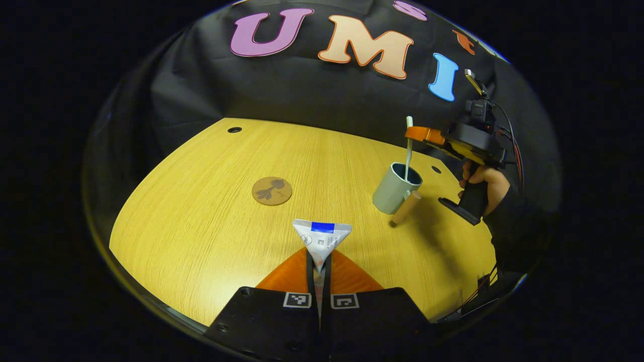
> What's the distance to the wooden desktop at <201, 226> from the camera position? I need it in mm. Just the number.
218
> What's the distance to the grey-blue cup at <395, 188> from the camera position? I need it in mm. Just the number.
280
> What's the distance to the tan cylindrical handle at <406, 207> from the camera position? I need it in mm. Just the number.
252
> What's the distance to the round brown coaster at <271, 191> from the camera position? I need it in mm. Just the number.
315
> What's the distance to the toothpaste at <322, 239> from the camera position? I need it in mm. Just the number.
127
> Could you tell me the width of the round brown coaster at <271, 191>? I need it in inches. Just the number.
3.3
